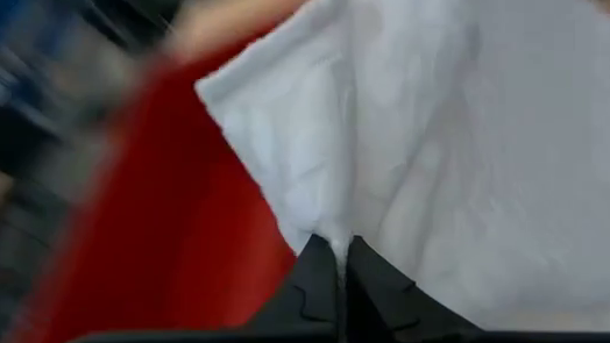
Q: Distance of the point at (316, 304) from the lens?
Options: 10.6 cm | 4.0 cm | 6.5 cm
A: 6.5 cm
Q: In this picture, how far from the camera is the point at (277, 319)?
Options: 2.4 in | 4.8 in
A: 2.4 in
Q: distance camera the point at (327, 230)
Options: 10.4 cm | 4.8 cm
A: 10.4 cm
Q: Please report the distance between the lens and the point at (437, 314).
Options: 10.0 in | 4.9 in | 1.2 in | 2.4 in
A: 2.4 in
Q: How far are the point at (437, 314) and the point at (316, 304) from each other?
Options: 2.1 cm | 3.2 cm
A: 2.1 cm
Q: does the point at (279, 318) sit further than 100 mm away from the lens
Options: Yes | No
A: No
